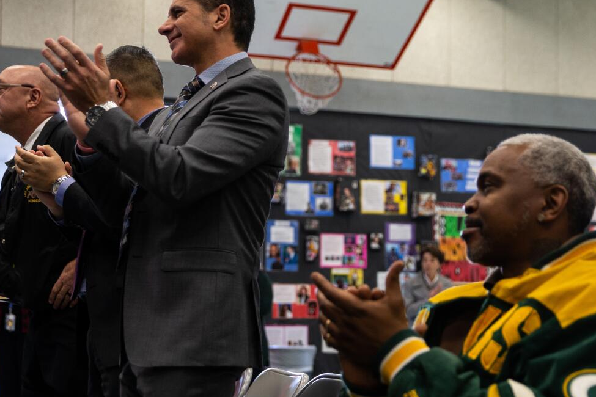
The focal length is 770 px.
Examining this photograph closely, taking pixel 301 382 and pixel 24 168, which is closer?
pixel 24 168

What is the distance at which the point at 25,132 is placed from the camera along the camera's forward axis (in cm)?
313

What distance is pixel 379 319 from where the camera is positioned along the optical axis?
1.19m

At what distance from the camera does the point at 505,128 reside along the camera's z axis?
8329 mm

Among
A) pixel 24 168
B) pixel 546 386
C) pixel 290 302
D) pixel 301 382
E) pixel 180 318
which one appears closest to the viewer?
pixel 546 386

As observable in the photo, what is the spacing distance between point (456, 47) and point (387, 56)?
1813 mm

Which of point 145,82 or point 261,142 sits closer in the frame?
point 261,142

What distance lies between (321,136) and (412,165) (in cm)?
101

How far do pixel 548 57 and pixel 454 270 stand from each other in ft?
8.62

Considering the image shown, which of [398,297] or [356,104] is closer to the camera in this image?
[398,297]

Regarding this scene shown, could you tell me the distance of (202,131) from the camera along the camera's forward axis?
5.99 ft

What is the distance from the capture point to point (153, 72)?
2.57m

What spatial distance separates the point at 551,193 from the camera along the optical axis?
1364 millimetres

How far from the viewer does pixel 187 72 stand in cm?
726

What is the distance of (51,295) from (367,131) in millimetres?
5476

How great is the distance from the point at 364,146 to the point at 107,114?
617 cm

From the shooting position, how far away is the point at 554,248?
4.48 feet

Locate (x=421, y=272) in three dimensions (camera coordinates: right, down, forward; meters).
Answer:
(1.15, 0.69, 7.20)

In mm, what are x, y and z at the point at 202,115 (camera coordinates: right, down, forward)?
(-241, -209, 1936)

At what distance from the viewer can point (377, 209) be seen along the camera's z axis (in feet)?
25.7

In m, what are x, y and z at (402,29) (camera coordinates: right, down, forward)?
(0.87, -1.41, 6.44)

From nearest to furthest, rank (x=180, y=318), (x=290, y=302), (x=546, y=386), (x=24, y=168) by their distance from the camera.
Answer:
(x=546, y=386), (x=180, y=318), (x=24, y=168), (x=290, y=302)

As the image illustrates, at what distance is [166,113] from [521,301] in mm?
1268
